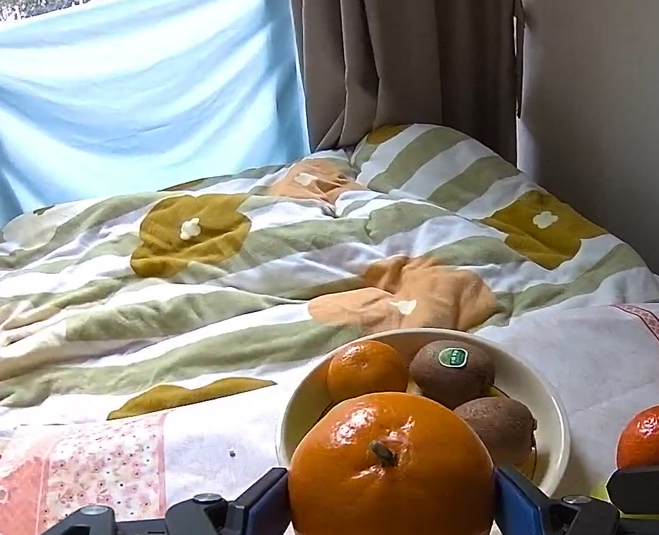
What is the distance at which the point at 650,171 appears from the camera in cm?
97.3

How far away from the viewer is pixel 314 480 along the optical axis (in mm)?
123

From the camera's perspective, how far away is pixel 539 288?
0.793m

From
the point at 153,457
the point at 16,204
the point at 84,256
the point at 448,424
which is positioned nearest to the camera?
the point at 448,424

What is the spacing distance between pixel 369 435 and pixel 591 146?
1.262m

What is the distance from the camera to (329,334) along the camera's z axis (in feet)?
2.420

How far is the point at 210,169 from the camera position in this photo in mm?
1531

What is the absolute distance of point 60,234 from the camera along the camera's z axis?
3.696 ft

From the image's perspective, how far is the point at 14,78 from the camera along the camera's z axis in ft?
4.123

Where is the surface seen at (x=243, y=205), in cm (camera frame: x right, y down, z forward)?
(-17.0, -12.5, 101.8)

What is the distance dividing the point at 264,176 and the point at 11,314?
701 millimetres

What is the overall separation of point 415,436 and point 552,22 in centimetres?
138.5

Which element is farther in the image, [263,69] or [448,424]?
[263,69]

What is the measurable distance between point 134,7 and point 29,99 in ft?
1.306

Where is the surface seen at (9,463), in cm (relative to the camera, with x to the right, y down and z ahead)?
(-29.2, 15.6, 37.5)

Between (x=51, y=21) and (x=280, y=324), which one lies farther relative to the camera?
(x=51, y=21)

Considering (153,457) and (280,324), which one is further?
(280,324)

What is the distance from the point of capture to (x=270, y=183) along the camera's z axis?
1258mm

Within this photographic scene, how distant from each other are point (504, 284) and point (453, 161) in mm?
427

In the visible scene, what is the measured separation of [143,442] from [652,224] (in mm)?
1092

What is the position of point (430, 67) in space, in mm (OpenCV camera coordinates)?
(249, -540, 1289)

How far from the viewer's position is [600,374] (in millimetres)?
394

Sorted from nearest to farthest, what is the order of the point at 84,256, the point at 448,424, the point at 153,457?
1. the point at 448,424
2. the point at 153,457
3. the point at 84,256
